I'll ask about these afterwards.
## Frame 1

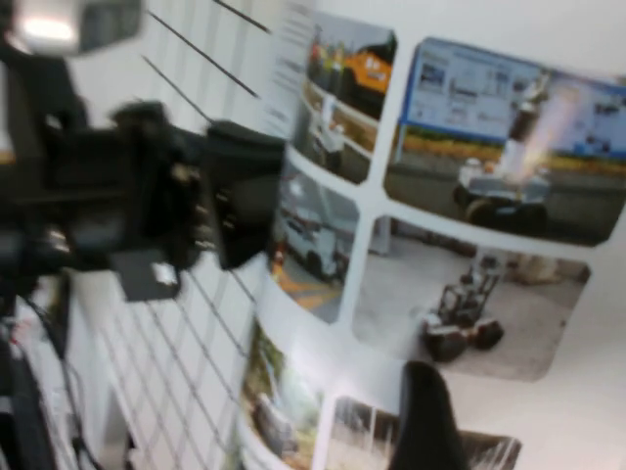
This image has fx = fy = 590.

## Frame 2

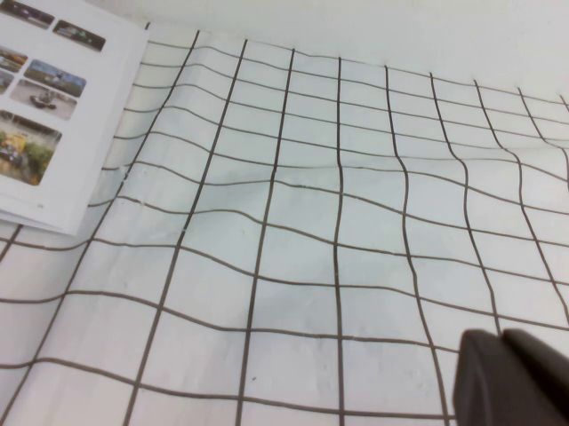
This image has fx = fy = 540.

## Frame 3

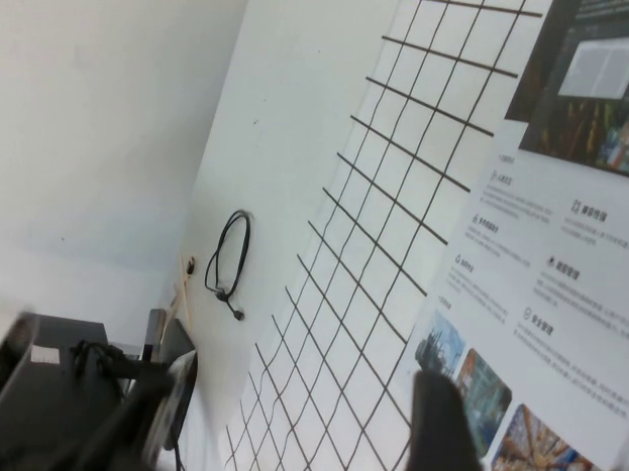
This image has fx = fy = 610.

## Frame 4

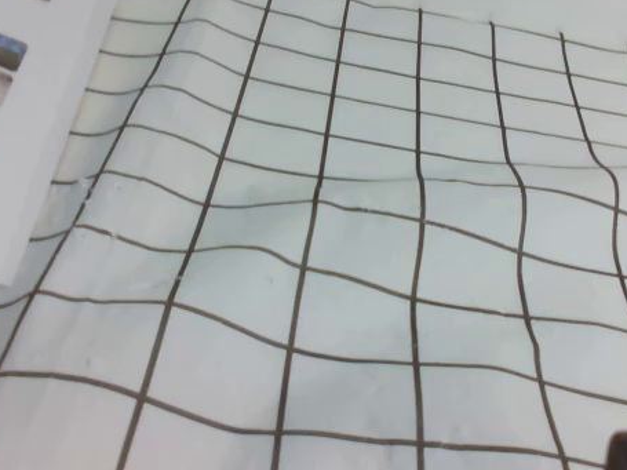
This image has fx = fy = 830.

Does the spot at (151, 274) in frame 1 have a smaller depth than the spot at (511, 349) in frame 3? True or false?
True
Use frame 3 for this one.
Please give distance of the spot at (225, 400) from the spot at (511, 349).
About 20.7 in
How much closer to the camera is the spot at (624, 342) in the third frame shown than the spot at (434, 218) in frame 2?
4.2 in
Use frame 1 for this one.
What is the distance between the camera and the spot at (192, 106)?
About 20.4 in
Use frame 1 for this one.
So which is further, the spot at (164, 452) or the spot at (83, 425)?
The spot at (83, 425)
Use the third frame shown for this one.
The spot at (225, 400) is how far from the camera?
About 31.2 in
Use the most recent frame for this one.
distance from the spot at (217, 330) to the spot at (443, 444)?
About 3.6 in
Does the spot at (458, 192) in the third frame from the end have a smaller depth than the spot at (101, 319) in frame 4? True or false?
False
